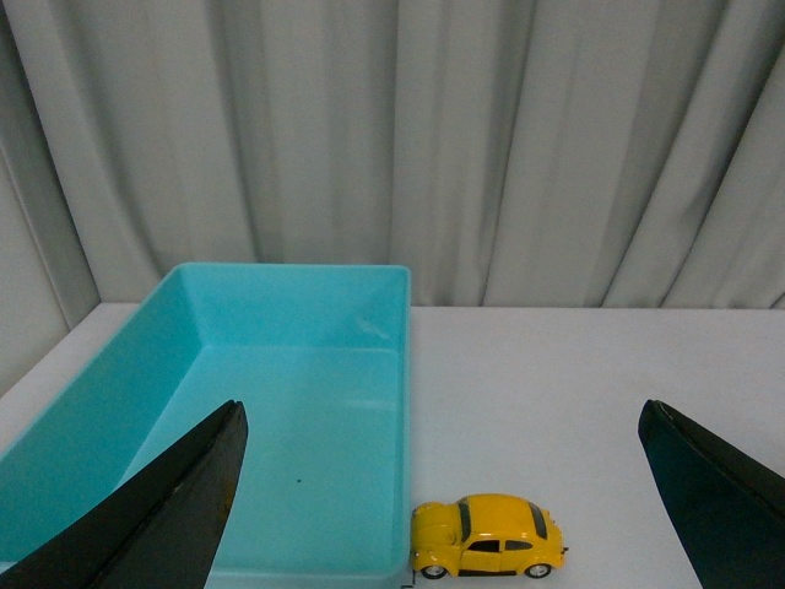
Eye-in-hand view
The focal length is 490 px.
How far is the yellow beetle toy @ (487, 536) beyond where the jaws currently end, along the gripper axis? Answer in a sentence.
The approach-axis offset between the TCP and the yellow beetle toy @ (487, 536) is 11.6 centimetres.

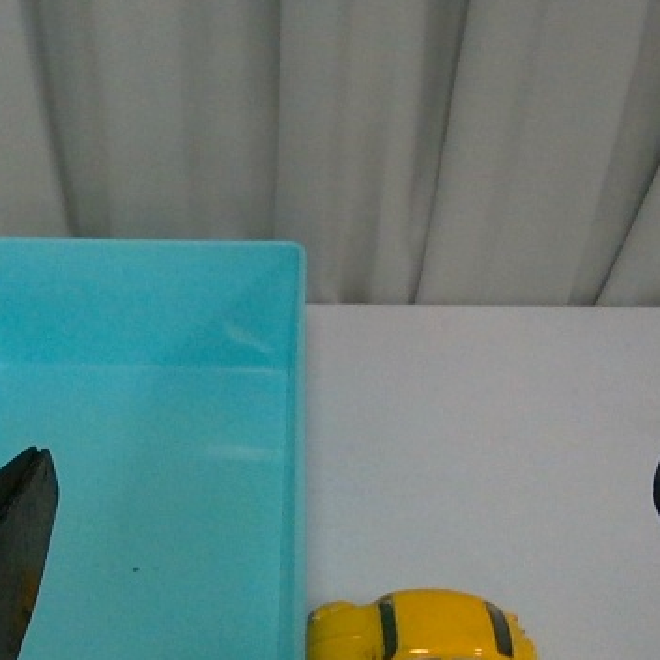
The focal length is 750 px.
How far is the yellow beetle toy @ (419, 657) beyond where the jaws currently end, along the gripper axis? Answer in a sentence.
The approach-axis offset between the TCP and the yellow beetle toy @ (419, 657) is 11.6 centimetres.

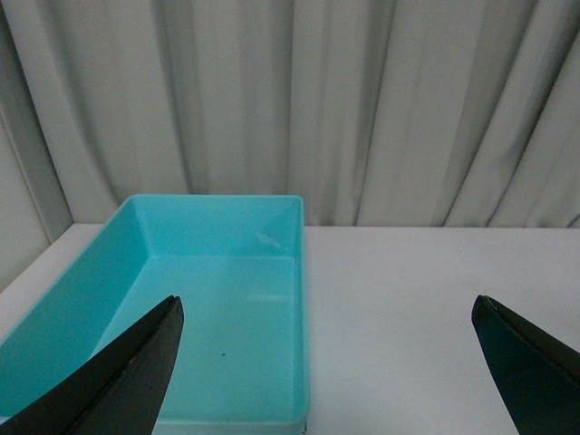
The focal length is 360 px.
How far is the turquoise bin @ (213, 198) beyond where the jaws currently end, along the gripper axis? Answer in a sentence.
The approach-axis offset between the TCP and the turquoise bin @ (213, 198) is 37.8 centimetres.

